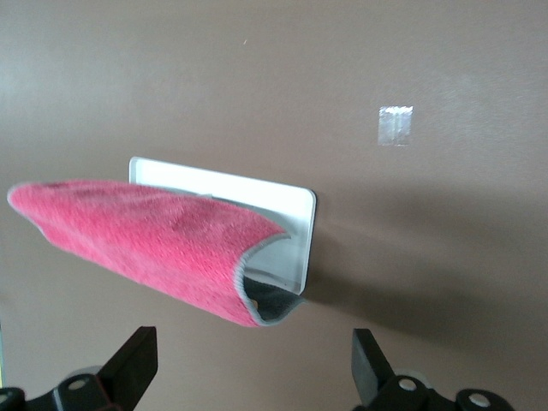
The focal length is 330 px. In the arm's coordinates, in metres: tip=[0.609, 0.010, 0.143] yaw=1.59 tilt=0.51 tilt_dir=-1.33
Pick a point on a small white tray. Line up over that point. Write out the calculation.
Small white tray: at (295, 224)
Where the gripper would land: (344, 250)
Error right in the image ≈ -0.046 m
Error up in the image ≈ 0.019 m
Image right, in the arm's axes = (cos(yaw), sin(yaw)) = (cos(1.59), sin(1.59)) = (-0.019, 1.000)
Image up, in the arm's axes = (-sin(yaw), cos(yaw)) = (-1.000, -0.019)
Move = error right · image right + error up · image up = -0.046 · (-0.019, 1.000) + 0.019 · (-1.000, -0.019) = (-0.018, -0.046) m
Target = tip + move = (0.609, 0.010) + (-0.018, -0.046) = (0.591, -0.036) m
Length of the move = √((-0.018)² + (-0.046)²) = 0.049 m
Lined up before the move (within 0.02 m)? 0.049 ≥ 0.02, so no
